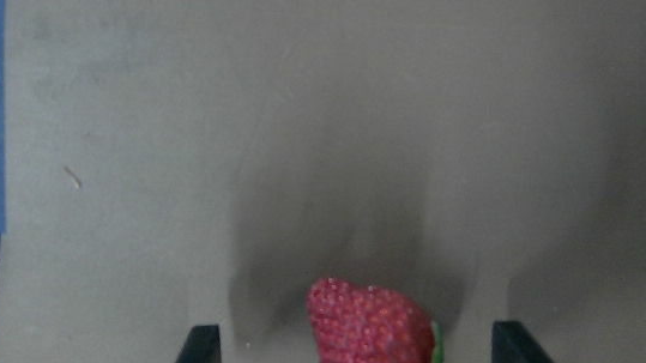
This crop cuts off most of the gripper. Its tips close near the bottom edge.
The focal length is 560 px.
Q1. Where is the small red strawberry at [378, 342] vertically relative to where my hand is pointing, in the wrist camera image?
A1. 1.4 centimeters up.

Q2. From the jaws, how far left or right is the small red strawberry at [378, 342]?
A2. 0.4 centimeters to the right.

